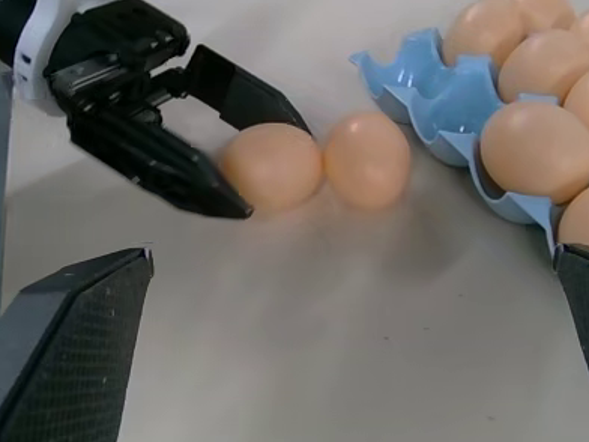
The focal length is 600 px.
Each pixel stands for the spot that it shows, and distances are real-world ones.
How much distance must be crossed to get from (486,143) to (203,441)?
0.161 m

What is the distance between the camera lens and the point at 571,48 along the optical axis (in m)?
0.278

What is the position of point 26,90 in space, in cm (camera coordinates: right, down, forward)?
(-11.4, -5.5, 25.6)

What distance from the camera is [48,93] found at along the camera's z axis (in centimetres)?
25.4

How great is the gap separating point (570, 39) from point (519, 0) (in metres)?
0.061

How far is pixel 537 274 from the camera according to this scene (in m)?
0.241

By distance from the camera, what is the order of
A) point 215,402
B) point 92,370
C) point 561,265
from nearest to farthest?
point 92,370 < point 561,265 < point 215,402

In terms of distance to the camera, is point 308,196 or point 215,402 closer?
point 215,402

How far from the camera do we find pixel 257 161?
25.3 centimetres

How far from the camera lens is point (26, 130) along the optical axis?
0.334 meters

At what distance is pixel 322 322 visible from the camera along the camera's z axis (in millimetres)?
232

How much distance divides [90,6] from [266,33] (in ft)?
0.556

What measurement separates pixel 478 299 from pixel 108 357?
0.180 metres

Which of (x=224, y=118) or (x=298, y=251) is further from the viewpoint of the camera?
(x=224, y=118)

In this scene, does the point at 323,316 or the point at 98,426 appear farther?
the point at 323,316

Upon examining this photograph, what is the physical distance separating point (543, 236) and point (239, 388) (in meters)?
0.145

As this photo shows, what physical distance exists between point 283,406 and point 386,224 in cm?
9.7

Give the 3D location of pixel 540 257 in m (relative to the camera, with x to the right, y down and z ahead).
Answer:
(0.105, 0.016, 0.247)

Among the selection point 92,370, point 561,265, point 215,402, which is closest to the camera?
point 92,370

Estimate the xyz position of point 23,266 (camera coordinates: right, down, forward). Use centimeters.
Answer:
(-11.6, 2.0, 26.0)

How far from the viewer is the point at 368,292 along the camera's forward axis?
0.241 meters

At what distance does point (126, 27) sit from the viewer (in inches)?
10.23

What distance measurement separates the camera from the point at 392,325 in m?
0.228
